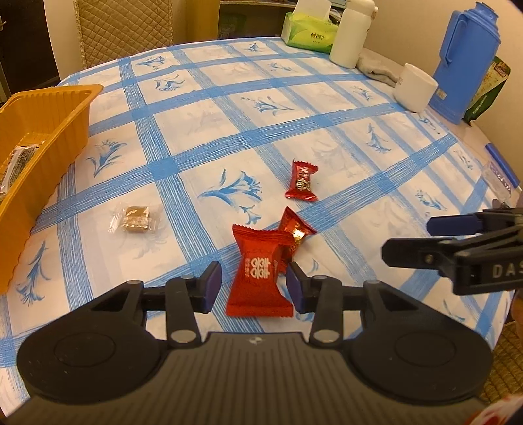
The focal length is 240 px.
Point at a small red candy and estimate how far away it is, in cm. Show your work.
Location: (302, 170)
Opposite edges: (301, 199), (306, 162)
Span in pixels = sqrt((306 - 301)^2 + (199 - 162)^2) = 37 px
Real span ≈ 3.7 cm
Distance = focal length * real span / span in pixels = 240 * 3.7 / 37 = 24.0 cm
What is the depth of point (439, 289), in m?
0.194
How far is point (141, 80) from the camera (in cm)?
34.0
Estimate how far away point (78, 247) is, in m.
0.174
